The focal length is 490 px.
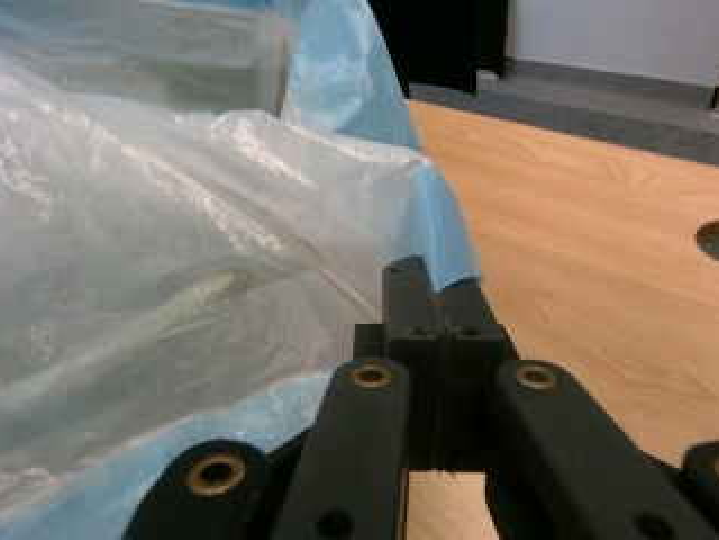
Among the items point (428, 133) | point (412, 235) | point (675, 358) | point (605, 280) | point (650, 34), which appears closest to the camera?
point (412, 235)

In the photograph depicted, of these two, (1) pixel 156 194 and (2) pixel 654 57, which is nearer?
(1) pixel 156 194

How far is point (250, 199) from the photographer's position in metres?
0.178

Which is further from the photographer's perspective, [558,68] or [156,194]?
[558,68]

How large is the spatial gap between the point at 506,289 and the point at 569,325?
50 mm

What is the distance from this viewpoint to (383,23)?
59.59 inches

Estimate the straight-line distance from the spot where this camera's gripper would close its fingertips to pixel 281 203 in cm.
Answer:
8.0

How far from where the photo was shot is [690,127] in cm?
142.5

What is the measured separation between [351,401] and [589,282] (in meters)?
0.310

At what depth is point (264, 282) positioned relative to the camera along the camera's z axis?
178mm

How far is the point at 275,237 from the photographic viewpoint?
6.92 inches

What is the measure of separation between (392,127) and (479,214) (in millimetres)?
252

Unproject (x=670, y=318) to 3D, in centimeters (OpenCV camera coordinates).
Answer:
(19.5, 3.0, 29.6)

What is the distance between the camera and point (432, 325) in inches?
3.33

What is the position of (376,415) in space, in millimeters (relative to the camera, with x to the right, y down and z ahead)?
(2, 18, 62)

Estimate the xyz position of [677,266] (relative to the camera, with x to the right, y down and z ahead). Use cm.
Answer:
(21.7, -0.2, 32.3)

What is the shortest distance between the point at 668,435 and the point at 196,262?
0.247m

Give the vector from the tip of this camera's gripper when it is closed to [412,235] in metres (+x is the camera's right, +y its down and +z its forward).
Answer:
(0.002, -0.017, 0.033)

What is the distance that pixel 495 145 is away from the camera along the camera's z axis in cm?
47.6

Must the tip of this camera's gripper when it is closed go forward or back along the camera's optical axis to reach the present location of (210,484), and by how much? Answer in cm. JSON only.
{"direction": "back", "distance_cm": 5.7}

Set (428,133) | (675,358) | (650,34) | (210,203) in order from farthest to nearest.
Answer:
(650,34) → (428,133) → (675,358) → (210,203)

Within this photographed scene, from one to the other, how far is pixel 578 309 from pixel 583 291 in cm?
1.7

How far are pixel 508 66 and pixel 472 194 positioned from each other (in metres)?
1.650

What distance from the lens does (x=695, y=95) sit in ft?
4.775

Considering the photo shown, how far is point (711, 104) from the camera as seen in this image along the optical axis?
1439mm

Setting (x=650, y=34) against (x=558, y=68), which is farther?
(x=558, y=68)

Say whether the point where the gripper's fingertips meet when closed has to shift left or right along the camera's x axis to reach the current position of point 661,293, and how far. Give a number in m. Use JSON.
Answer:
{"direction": "right", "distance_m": 0.184}
